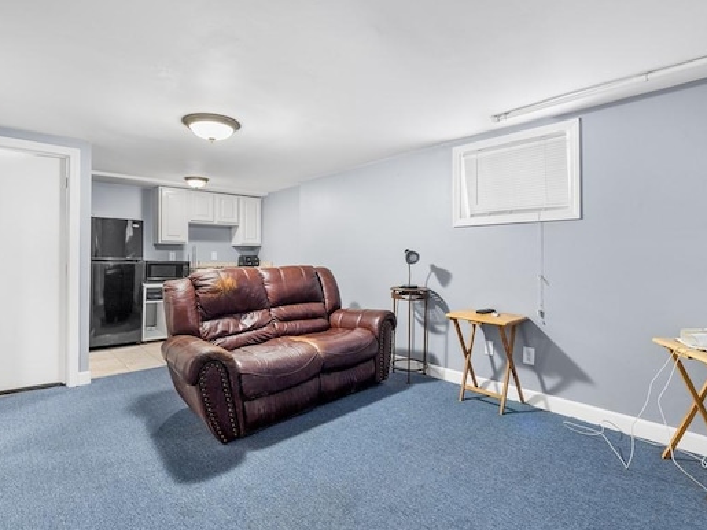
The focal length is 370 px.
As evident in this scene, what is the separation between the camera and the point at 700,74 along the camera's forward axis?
2216mm

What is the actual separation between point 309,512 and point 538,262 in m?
2.39

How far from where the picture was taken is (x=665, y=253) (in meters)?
2.40

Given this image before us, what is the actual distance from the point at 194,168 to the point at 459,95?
3427 millimetres

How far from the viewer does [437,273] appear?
372 centimetres

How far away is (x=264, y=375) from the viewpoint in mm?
2514

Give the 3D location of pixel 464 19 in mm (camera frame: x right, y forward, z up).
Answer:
(522, 1756, 1150)

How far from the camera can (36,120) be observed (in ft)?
9.87

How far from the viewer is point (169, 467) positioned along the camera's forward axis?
6.91 feet

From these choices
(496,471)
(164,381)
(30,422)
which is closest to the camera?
(496,471)

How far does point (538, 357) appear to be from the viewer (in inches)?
116

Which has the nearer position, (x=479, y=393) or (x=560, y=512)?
(x=560, y=512)

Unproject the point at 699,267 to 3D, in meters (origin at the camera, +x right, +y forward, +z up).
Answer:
(2.12, 2.28, -0.01)

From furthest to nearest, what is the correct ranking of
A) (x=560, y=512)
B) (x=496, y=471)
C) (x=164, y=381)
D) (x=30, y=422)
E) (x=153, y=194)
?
(x=153, y=194) > (x=164, y=381) > (x=30, y=422) > (x=496, y=471) > (x=560, y=512)

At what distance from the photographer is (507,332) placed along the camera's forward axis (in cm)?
312

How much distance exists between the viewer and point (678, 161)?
234 centimetres

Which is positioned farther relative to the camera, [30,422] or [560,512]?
[30,422]

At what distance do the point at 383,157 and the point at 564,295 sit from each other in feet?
7.59

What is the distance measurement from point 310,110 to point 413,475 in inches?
100

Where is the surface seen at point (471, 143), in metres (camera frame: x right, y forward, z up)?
(1.08, 3.41, 1.11)

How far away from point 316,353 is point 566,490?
173cm

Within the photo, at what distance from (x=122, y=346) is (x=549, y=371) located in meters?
5.08

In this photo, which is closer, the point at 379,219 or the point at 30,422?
the point at 30,422
